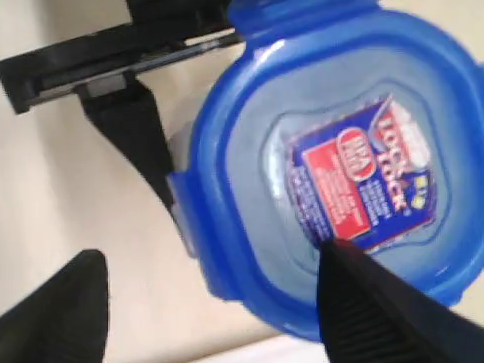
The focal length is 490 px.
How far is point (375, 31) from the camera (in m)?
0.13
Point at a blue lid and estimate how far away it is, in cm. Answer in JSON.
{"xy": [356, 127], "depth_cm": 12.9}
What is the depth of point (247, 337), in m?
0.32
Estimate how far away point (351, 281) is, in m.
0.10
